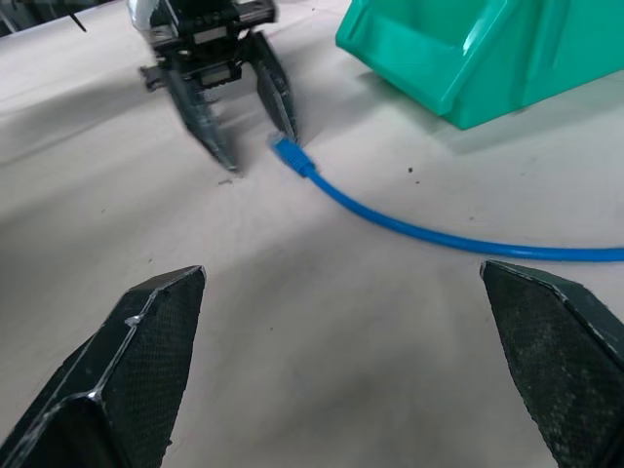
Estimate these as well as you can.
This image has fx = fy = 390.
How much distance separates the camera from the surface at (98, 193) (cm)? Relative to the camera, the surface at (98, 193) sits at a depth of 22 cm.
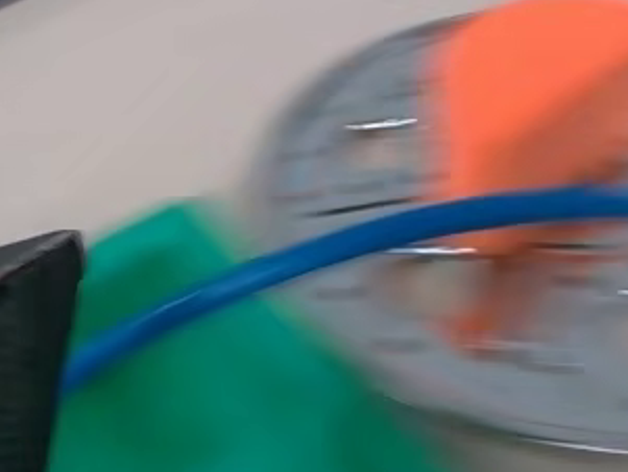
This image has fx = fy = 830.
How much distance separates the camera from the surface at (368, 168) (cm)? Relative to the camera, the surface at (368, 168) sits at a depth of 28 cm.
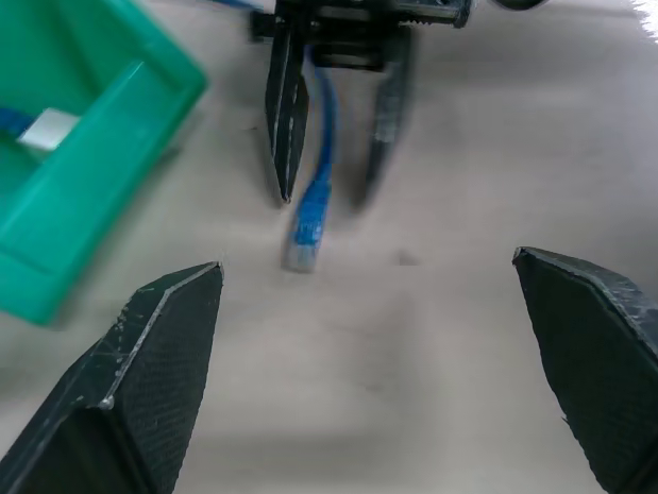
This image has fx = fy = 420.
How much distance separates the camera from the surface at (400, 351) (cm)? Relative to the camera, the surface at (400, 351) sits at a depth of 14 cm.
